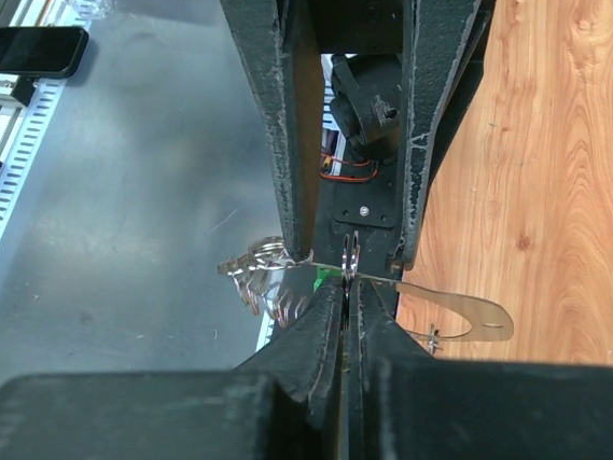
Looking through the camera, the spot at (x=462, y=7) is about 9.9 cm away.
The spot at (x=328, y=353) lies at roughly 8.7 cm from the camera.
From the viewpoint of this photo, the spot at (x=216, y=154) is 54.9 cm away.
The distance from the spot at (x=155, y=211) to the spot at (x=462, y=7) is 48.7 cm.
